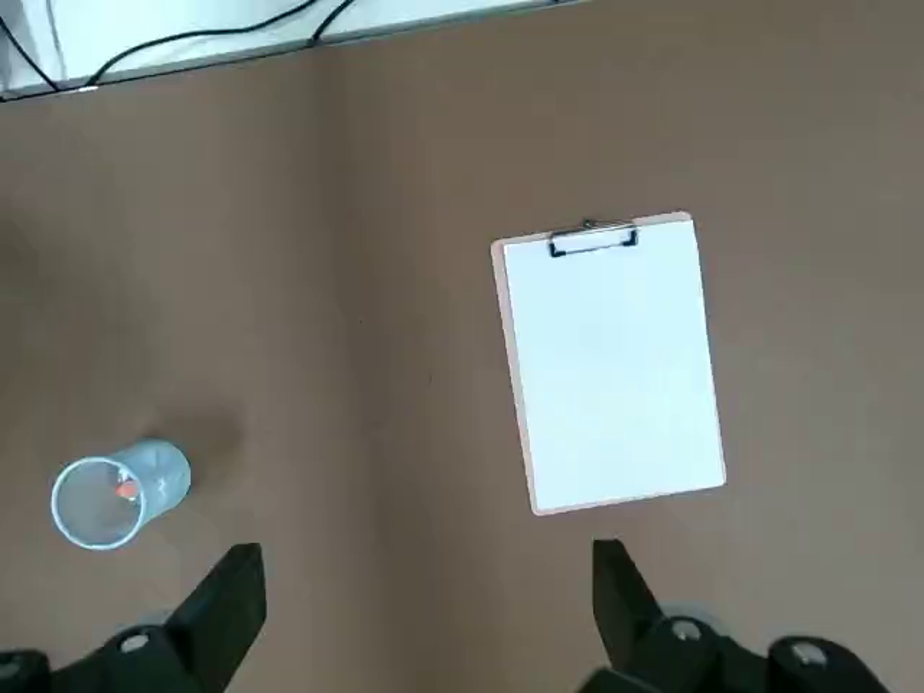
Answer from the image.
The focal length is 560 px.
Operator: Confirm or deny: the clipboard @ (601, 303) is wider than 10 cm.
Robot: yes
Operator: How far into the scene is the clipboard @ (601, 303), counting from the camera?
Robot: 61.7 cm
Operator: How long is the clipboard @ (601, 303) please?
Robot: 31.5 cm
